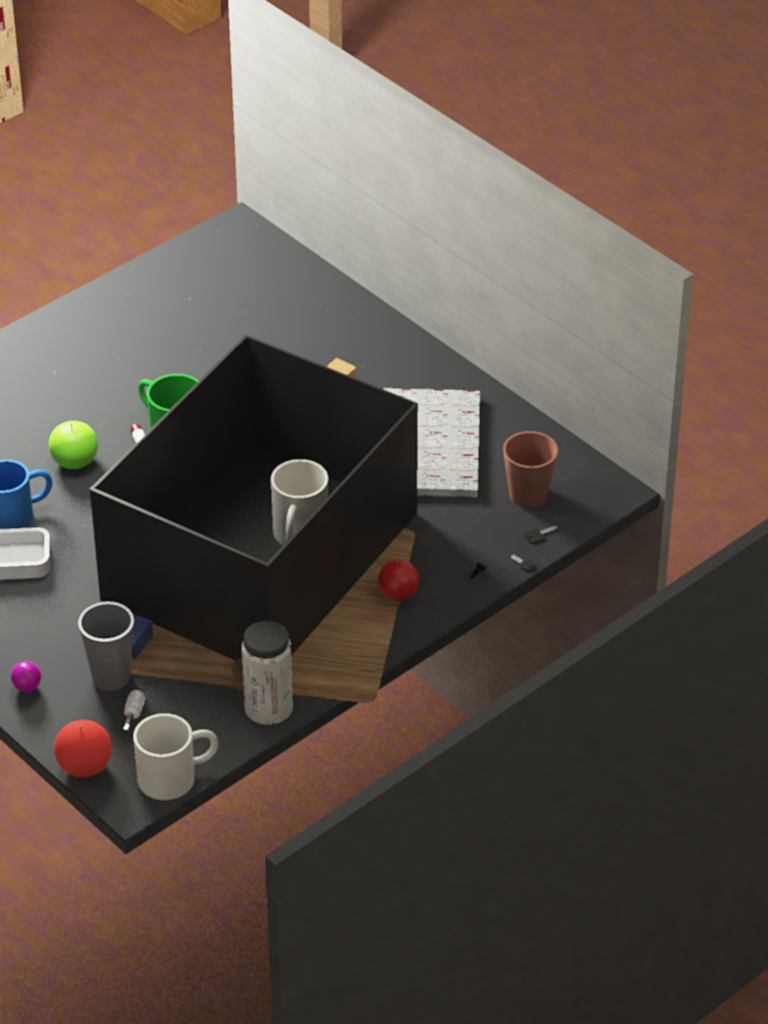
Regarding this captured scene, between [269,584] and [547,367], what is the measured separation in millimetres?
706

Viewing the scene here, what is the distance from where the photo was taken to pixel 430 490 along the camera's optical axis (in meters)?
4.480

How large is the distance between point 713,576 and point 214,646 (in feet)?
2.402

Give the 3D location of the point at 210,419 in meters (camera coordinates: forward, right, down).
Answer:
(4.412, -0.258, -0.138)

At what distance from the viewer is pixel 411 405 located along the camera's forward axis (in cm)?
431.1

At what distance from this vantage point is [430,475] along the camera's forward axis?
449.7cm

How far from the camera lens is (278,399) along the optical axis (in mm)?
4464

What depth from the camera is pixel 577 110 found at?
21.700 feet

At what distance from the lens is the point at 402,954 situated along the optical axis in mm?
3966

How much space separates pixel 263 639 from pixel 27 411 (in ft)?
2.525

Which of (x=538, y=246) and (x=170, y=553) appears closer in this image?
(x=170, y=553)

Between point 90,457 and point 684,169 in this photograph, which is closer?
point 90,457

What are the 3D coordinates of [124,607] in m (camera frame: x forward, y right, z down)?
(4.151, -0.364, 0.134)

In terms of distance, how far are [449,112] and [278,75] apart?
189.1 cm

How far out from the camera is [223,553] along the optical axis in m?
4.094

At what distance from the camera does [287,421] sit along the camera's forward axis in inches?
176.54

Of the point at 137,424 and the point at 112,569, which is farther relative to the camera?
the point at 137,424
